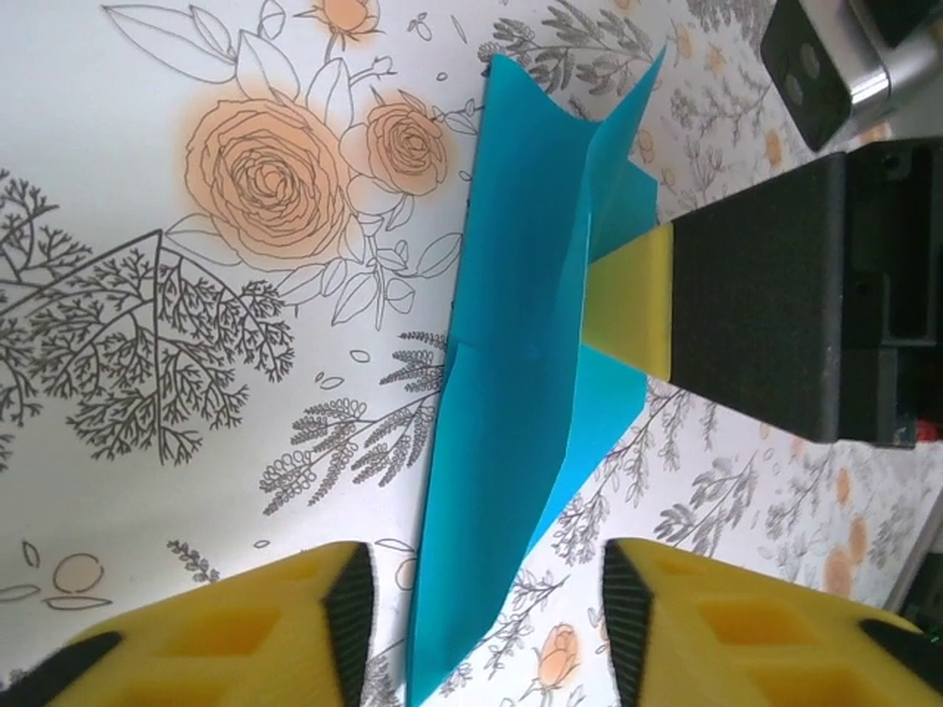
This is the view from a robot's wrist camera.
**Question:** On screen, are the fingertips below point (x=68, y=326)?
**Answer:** yes

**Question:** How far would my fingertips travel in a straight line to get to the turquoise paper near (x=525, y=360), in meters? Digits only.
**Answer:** 0.083

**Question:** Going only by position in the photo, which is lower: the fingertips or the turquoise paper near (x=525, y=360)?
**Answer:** the fingertips

